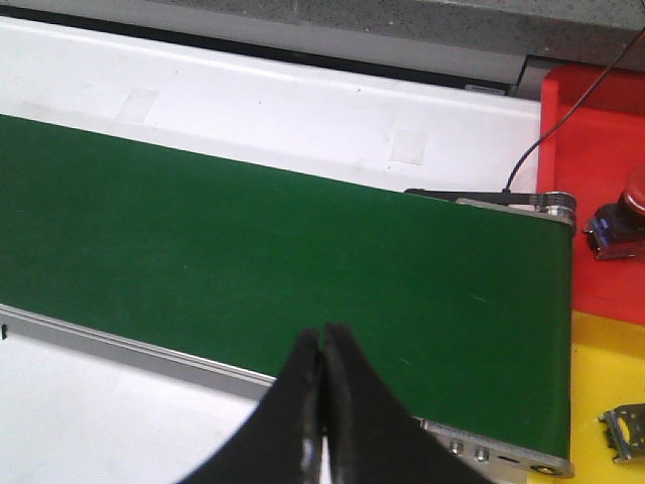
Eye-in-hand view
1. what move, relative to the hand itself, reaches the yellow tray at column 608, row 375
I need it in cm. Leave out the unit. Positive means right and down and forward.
[19.6, 14.5, 19.3]
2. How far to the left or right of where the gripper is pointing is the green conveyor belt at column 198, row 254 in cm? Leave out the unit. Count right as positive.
-8.6
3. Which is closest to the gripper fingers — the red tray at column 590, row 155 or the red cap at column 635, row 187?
red cap
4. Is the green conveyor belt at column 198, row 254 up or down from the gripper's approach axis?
down
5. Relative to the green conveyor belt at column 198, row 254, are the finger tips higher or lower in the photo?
lower
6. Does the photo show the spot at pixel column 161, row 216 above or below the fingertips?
above
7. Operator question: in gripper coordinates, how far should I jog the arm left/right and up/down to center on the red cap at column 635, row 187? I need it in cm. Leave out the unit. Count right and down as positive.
[21.0, 2.1]
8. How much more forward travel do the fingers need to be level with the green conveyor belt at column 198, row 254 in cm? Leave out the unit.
20.7
